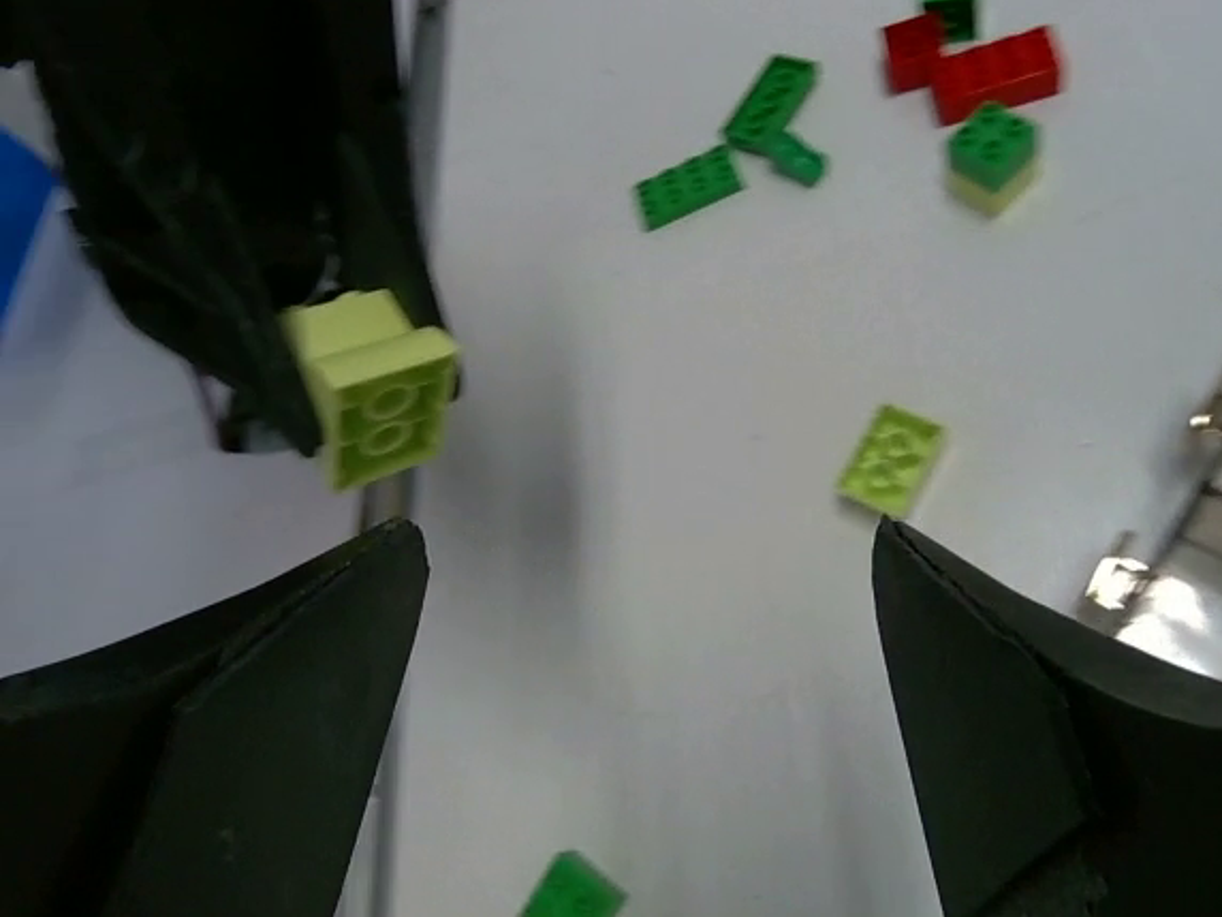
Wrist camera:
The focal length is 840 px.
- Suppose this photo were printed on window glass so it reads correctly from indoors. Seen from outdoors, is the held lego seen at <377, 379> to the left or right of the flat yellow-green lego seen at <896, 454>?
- Right
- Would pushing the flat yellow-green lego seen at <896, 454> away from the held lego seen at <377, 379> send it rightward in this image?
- Yes
